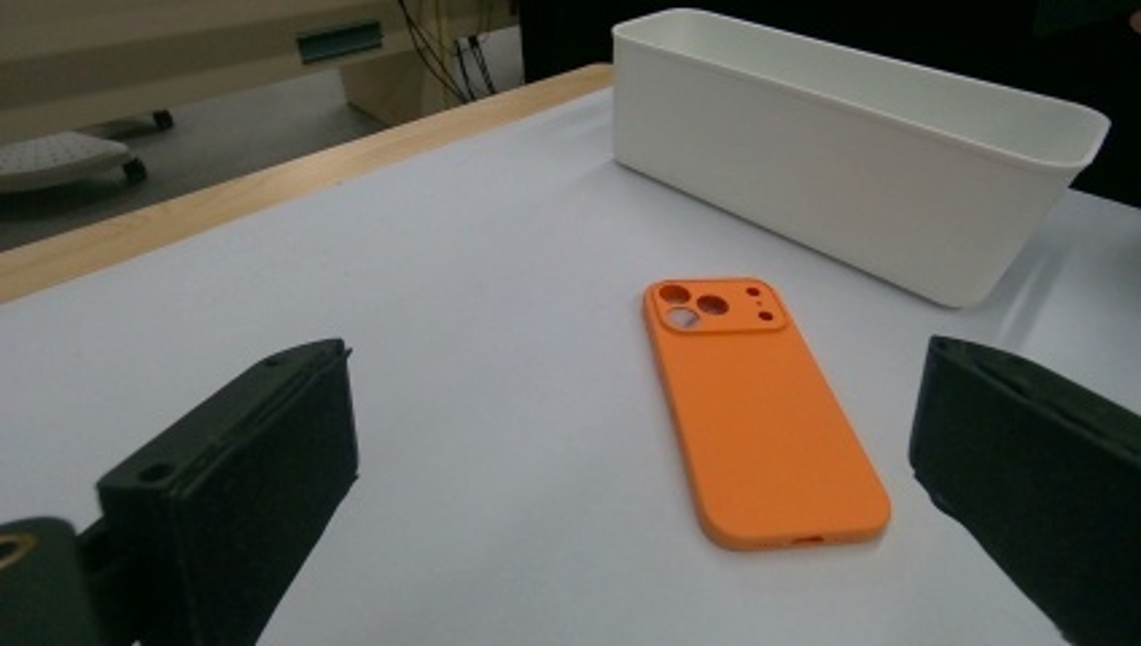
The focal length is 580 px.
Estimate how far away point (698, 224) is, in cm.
38.4
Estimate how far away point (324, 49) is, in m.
1.316
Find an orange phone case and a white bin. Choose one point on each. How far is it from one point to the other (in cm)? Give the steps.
Orange phone case: pixel (787, 488), depth ≈ 22.4 cm
White bin: pixel (905, 165), depth ≈ 29.6 cm
Offset in the image plane ≈ 16.9 cm
Depth offset = 29.6 − 22.4 = 7.2 cm
Straight-line distance = √(offset in the image plane² + depth offset²) = √(16.9² + 7.2²) = 18.4 cm
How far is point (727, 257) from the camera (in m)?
0.357
